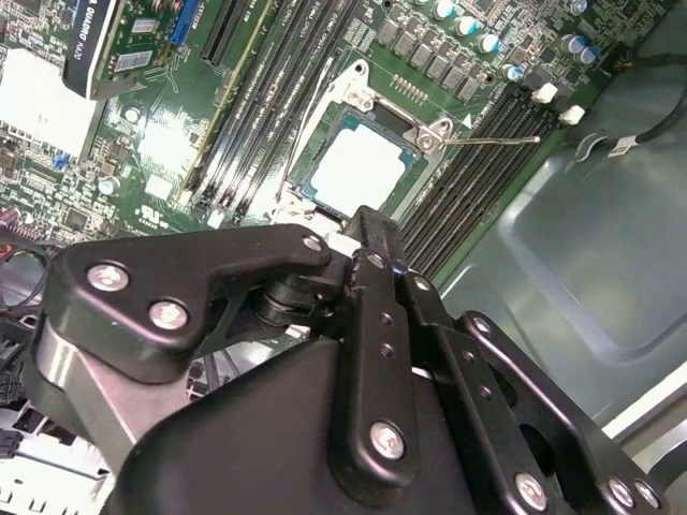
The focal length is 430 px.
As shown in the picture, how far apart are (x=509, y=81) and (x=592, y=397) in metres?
0.16

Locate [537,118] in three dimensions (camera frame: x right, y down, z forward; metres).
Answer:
(0.109, -0.076, 0.234)

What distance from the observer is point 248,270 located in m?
0.09

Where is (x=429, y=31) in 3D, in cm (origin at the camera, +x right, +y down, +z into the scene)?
(4.5, -11.4, 21.4)

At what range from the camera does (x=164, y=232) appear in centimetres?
26.4

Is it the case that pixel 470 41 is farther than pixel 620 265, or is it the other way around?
pixel 470 41

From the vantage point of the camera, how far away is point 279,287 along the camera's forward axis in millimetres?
106

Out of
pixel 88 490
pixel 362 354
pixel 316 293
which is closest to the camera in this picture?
pixel 362 354

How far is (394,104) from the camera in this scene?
0.23 m

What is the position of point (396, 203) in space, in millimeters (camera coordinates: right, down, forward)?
(33, -32, 258)

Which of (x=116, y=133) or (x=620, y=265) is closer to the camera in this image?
(x=620, y=265)

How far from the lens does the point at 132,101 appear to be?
0.23m

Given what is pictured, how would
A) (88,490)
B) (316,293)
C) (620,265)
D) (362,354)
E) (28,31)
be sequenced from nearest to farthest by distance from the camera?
(362,354)
(316,293)
(620,265)
(28,31)
(88,490)

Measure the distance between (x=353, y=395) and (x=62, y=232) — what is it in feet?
0.87

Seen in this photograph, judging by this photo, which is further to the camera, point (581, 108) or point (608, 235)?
point (581, 108)

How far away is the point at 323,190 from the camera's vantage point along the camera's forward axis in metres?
0.25

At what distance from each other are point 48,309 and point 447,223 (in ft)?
0.75

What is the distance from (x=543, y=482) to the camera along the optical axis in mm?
69

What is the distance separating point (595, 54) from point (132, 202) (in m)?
0.27

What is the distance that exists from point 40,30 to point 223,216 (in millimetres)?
127

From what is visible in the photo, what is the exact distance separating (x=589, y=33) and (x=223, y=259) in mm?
232

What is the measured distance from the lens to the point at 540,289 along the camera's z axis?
209mm

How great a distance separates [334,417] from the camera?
0.07 m
